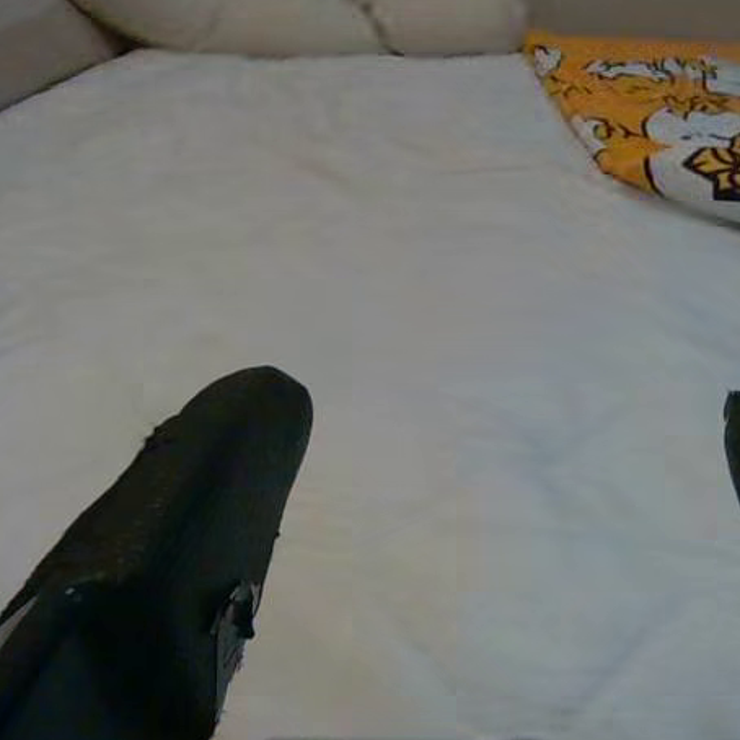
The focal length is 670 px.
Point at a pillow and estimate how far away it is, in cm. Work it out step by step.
Location: (180, 7)
Opposite edges: (87, 10), (357, 10)
Span in the image = 357 - 87 = 270 px
Actual span ≈ 40.4 cm
Distance from the camera = focal length · actual span / span in the image = 670 · 40.4 / 270 = 100.3 cm
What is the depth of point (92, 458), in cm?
34.0
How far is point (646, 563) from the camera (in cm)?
29.9
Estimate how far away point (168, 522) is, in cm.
6.2
